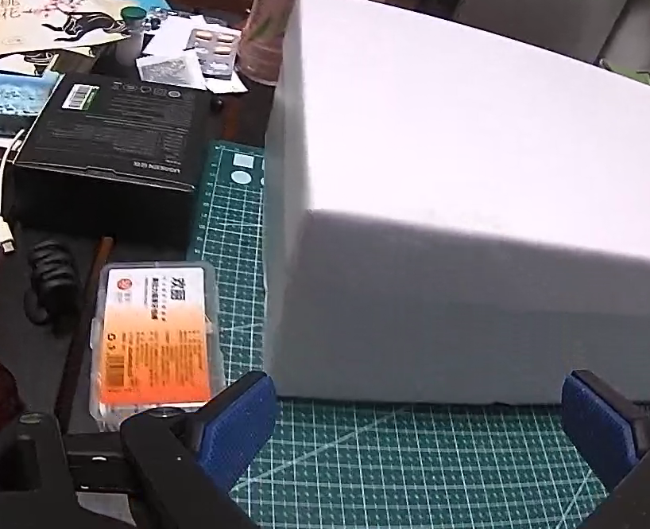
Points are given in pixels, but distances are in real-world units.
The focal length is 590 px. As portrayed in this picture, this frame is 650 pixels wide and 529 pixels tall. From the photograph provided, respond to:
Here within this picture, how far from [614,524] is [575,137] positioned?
254mm

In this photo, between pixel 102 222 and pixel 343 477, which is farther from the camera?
pixel 102 222

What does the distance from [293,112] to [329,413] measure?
0.136 m

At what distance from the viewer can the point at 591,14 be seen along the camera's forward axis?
1.579m

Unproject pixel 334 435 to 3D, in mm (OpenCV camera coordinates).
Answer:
(3, 77, 260)

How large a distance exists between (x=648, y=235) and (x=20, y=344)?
290 millimetres

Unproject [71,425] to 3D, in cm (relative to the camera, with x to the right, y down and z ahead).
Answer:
(-11.1, 6.8, 23.2)

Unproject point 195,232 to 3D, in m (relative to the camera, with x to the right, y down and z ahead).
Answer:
(-0.073, -0.017, 0.328)

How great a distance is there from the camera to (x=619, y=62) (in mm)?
1661

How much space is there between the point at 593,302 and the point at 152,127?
246mm

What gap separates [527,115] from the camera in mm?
277

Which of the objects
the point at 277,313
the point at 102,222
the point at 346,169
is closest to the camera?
the point at 346,169

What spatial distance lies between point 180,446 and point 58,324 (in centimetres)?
20.6

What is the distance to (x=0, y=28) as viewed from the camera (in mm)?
356

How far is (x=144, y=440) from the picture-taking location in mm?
91

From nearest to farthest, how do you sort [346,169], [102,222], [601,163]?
[346,169], [601,163], [102,222]

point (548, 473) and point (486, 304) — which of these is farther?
point (548, 473)

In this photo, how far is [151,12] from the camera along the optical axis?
50.1cm

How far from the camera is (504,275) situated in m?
0.215

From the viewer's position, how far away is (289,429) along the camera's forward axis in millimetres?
257

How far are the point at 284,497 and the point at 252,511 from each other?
0.015 metres

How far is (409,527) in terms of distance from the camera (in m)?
0.234
